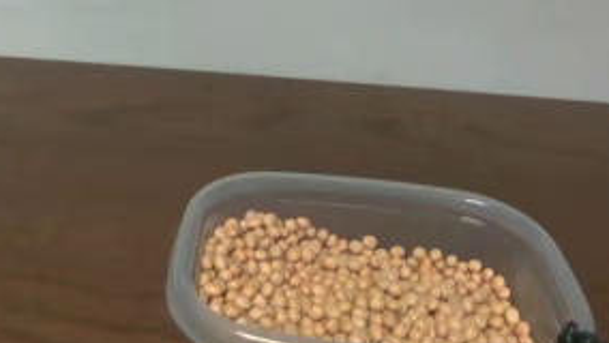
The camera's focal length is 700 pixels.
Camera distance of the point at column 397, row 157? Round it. 0.52 meters.
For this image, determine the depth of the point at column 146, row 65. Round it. 0.61 meters.
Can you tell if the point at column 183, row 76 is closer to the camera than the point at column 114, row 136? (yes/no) No.
